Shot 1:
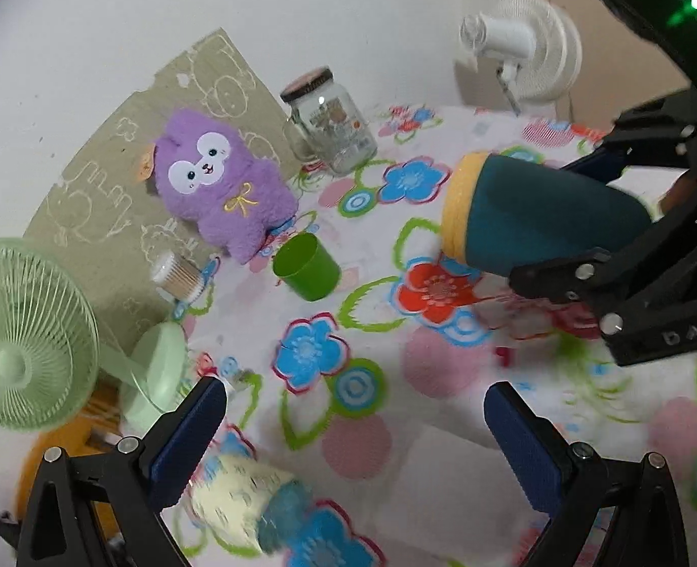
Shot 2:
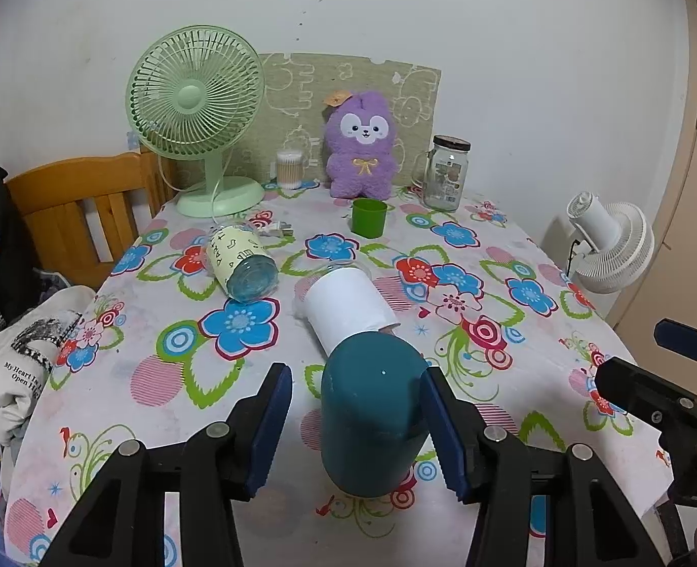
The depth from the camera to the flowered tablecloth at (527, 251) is 485 mm.
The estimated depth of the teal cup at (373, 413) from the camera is 118 mm.
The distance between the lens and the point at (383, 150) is 550 mm.
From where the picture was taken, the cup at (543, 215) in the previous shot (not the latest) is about 120 mm away.
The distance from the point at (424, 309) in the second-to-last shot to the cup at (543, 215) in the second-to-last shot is 135 mm.
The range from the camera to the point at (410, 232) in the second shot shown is 493 mm.
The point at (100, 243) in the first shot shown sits 347 mm from the camera.
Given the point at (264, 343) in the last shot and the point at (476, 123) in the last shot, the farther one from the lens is the point at (476, 123) in the last shot.
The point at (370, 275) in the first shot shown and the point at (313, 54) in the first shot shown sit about 419 mm from each other.
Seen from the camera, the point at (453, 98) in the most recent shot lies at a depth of 577 mm.
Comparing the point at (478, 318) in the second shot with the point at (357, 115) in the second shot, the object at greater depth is the point at (357, 115) in the second shot.
